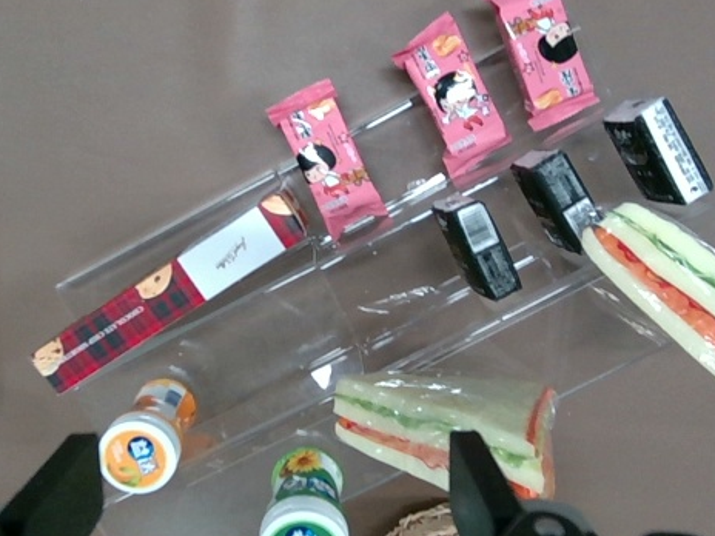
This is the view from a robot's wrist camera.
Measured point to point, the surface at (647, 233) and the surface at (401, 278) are 234 mm apart.
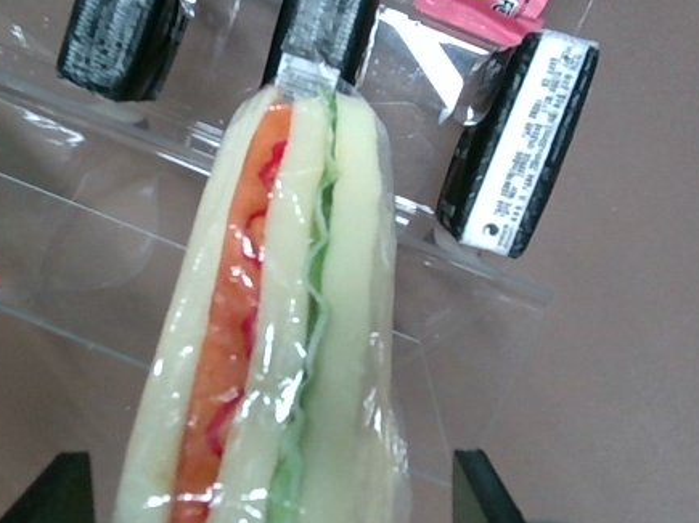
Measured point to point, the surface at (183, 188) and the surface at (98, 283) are 78 mm apart.
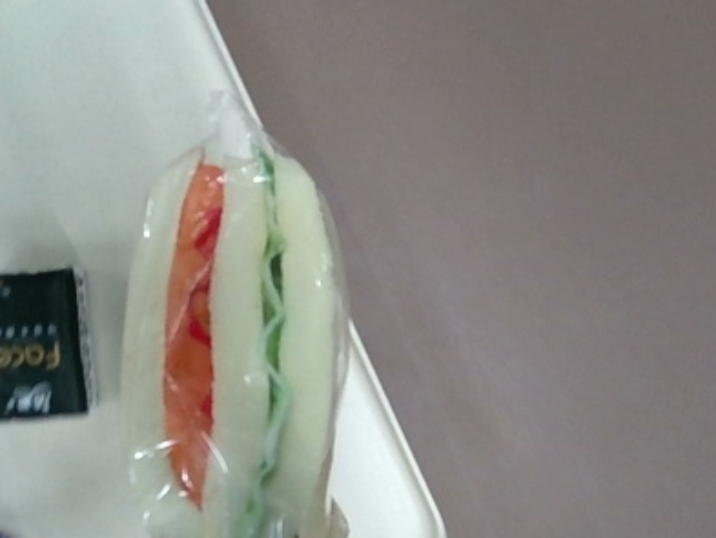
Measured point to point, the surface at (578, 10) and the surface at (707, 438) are 228 mm apart.
